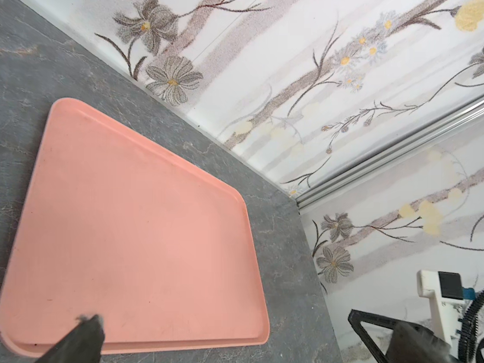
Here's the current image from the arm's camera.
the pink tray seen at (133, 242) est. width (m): 0.268
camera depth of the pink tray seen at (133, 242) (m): 0.349
